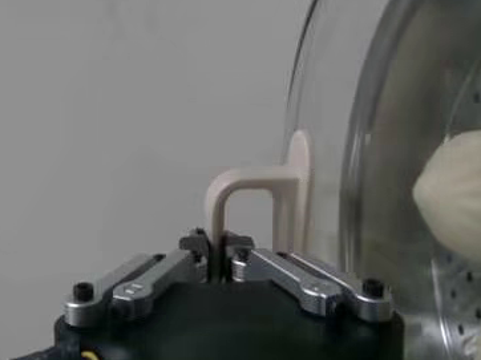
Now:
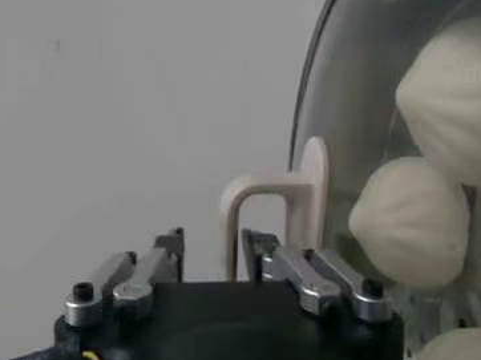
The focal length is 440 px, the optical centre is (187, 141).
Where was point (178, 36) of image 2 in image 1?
[232, 5]
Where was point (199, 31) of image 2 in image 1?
[254, 0]
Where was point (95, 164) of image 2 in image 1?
[140, 128]
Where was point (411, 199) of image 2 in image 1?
out of view
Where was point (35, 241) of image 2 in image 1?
[77, 200]
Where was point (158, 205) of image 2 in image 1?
[201, 173]
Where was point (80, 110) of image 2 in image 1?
[129, 74]
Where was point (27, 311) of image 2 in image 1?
[66, 268]
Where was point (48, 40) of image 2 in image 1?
[102, 2]
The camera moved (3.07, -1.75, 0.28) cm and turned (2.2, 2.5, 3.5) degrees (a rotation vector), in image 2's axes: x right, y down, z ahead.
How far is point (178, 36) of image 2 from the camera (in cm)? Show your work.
Same point in image 1: (232, 5)
Lens distortion: small
Without the rotation = (232, 5) rotated by (-2.2, -2.5, -3.5) degrees = (205, 22)
Disparity in x = 205 − 178 = 27 px
Pixels from centre = 205 − 187 = 18 px
Depth = (focal length × move right − pixels from centre × move ahead) ÷ disparity = (440 × 3.07 − 18 × 0.28) ÷ 27 = (1350.8 − 5.04) ÷ 27 = 1345.76 ÷ 27 = 49.8 cm
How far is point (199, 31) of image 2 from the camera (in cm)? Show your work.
Same point in image 1: (254, 0)
Lens distortion: small
Without the rotation = (254, 0) rotated by (-2.2, -2.5, -3.5) degrees = (226, 16)
Disparity in x = 226 − 199 = 27 px
Pixels from centre = 226 − 187 = 39 px
Depth = (focal length × move right − pixels from centre × move ahead) ÷ disparity = (440 × 3.07 − 39 × 0.28) ÷ 27 = (1350.8 − 10.92) ÷ 27 = 1339.88 ÷ 27 = 49.6 cm
